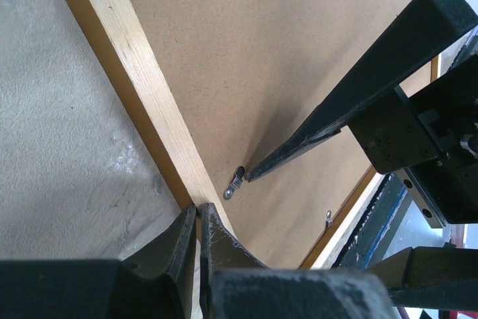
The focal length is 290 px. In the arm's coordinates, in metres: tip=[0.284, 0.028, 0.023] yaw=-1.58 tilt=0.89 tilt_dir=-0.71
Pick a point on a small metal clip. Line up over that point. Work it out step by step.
Small metal clip: at (234, 187)
Where the gripper would land: (183, 202)
Error right in the picture ≈ 0.035 m
Error up in the picture ≈ 0.003 m
Picture right, in the arm's axes = (cos(yaw), sin(yaw)) = (cos(-1.58), sin(-1.58)) = (-0.009, -1.000)
Picture up, in the arm's axes = (-sin(yaw), cos(yaw)) = (1.000, -0.009)
Move = error right × picture right + error up × picture up = 0.035 × (-0.009, -1.000) + 0.003 × (1.000, -0.009) = (0.003, -0.035) m
New position = tip + move = (0.284, 0.028) + (0.003, -0.035) = (0.287, -0.007) m
Length of the move = √(0.003² + (-0.035)²) = 0.035 m
Already lined up (within 0.02 m)? 0.035 ≥ 0.02, so no
